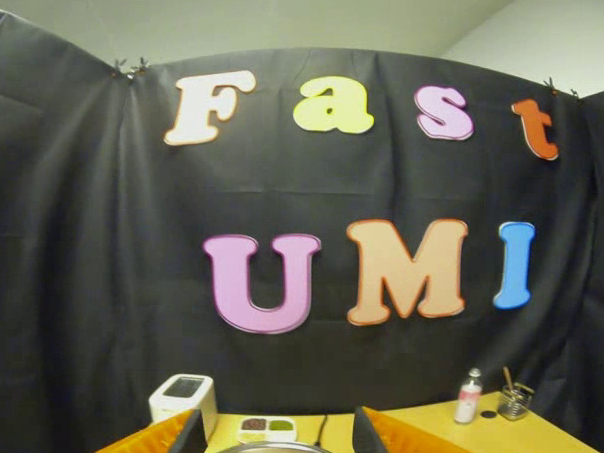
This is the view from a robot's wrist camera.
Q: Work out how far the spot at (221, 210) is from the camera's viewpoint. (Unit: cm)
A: 86
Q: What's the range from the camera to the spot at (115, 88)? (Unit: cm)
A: 88
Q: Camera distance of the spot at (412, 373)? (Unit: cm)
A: 86
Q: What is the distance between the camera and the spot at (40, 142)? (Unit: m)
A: 0.58
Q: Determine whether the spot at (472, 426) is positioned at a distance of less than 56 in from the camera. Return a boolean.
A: true
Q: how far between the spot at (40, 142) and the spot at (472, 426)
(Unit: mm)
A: 1483
